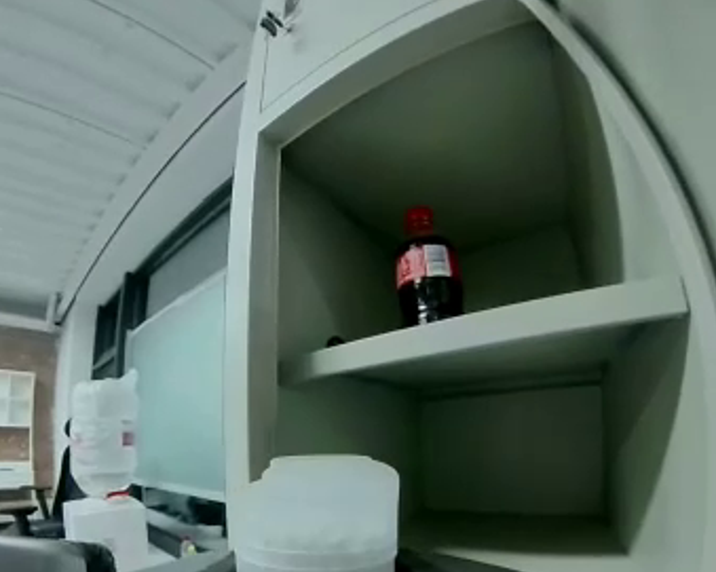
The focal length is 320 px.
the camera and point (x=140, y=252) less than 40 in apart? No
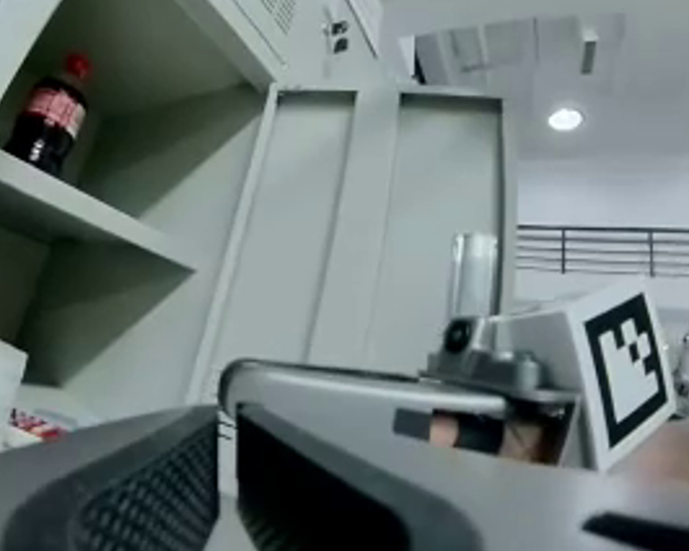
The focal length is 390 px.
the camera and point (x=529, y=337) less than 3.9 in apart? No
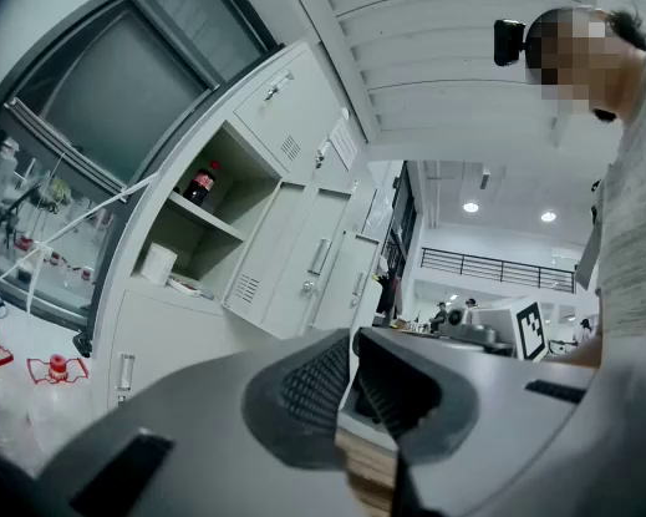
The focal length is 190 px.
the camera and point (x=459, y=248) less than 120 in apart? No
